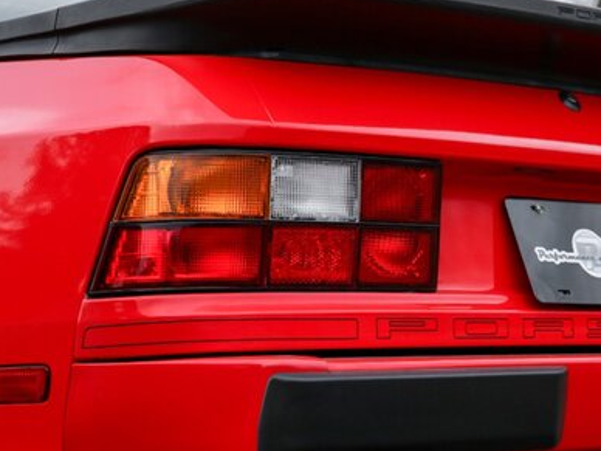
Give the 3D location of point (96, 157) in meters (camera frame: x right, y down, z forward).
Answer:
(-0.32, -0.11, 2.67)

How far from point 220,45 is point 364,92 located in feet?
0.85

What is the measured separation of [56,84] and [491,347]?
0.85m

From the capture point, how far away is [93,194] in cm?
266

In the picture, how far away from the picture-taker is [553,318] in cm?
286

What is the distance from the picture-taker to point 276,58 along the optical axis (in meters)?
2.75

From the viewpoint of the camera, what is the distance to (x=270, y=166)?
2660mm

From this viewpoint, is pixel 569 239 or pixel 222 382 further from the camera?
pixel 569 239

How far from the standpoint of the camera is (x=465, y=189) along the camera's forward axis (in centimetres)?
286

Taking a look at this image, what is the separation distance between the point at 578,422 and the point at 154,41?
3.12 feet

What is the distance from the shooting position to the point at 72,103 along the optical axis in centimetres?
274

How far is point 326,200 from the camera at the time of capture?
2698mm

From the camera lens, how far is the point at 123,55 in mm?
2756

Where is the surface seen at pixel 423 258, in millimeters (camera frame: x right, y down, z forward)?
(206, 54, 2772)

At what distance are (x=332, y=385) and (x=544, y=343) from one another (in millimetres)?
498

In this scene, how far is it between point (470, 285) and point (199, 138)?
54 centimetres

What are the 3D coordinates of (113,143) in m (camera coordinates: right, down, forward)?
(-0.30, -0.13, 2.66)

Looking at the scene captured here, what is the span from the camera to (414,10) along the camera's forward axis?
9.18 feet

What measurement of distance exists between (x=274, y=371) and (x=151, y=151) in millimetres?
415
